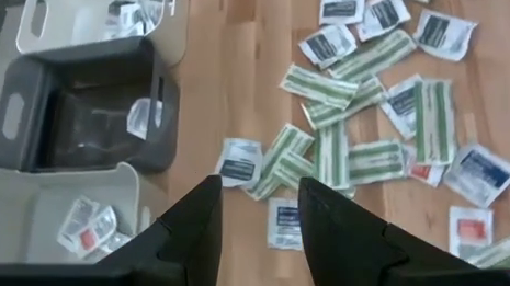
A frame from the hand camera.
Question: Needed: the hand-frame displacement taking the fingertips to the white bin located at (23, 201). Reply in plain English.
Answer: You'd move 0.262 metres left, 0.160 metres down and 0.272 metres forward.

